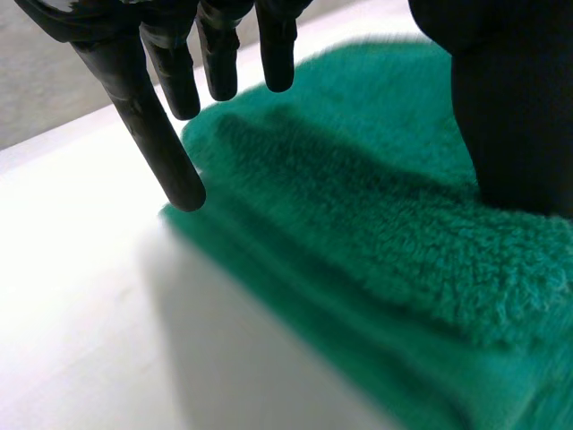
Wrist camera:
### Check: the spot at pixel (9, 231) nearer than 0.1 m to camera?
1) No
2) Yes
1

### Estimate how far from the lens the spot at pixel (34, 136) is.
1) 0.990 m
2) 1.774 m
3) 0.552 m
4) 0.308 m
3

